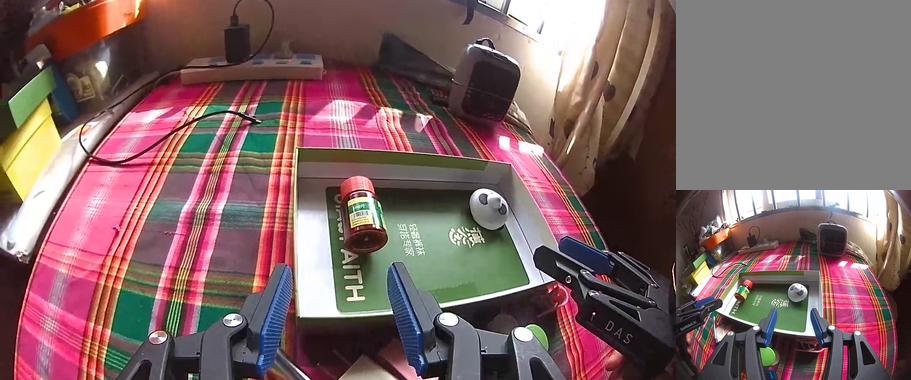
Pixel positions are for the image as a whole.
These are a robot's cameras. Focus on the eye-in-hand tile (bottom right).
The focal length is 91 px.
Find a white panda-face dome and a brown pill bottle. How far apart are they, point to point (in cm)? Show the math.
White panda-face dome: at (797, 292), depth ≈ 18.9 cm
Brown pill bottle: at (743, 291), depth ≈ 20.0 cm
Gap in the image plane ≈ 13.1 cm
Depth gap = 20.0 − 18.9 = 1.1 cm
Straight-line distance = √(gap in the image plane² + depth gap²) = √(13.1² + 1.1²) = 13.1 cm
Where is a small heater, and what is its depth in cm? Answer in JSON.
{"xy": [831, 240], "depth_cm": 27.3}
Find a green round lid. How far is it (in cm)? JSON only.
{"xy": [767, 356], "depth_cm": 10.0}
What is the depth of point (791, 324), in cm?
16.3
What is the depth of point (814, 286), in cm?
21.7
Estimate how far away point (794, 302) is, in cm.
19.6
